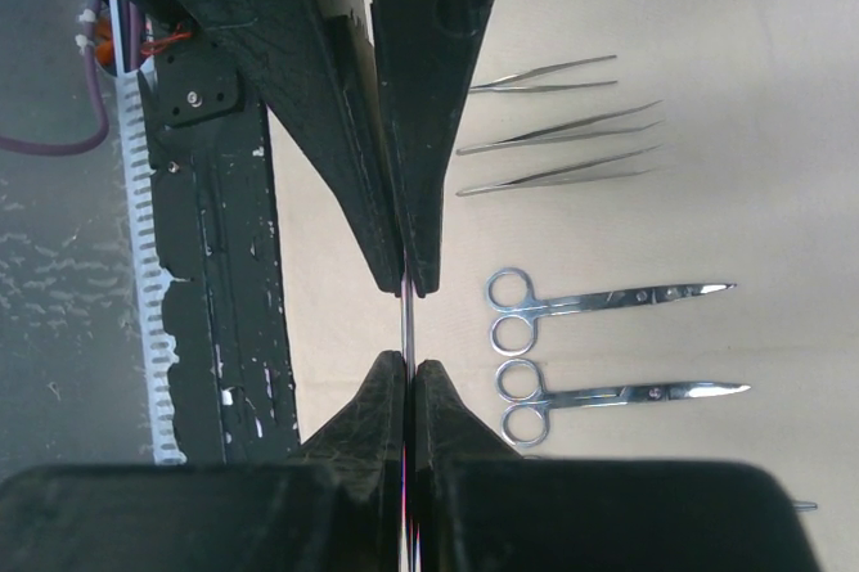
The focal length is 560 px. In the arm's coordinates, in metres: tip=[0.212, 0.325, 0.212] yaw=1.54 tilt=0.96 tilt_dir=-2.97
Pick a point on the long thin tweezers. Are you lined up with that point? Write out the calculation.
Long thin tweezers: pixel (536, 180)
Where the gripper would land, going straight down: (509, 351)
Error right in the image ≈ 0.019 m
Error up in the image ≈ 0.102 m
Image right, in the arm's axes = (cos(yaw), sin(yaw)) = (cos(1.54), sin(1.54)) = (0.031, 1.000)
Image up, in the arm's axes = (-sin(yaw), cos(yaw)) = (-1.000, 0.031)
Move = error right · image right + error up · image up = 0.019 · (0.031, 1.000) + 0.102 · (-1.000, 0.031) = (-0.101, 0.022) m
New position = tip + move = (0.212, 0.325) + (-0.101, 0.022) = (0.111, 0.347) m
Length of the move = √((-0.101)² + 0.022²) = 0.103 m
Lined up (within 0.02 m)? 0.103 ≥ 0.02, so no
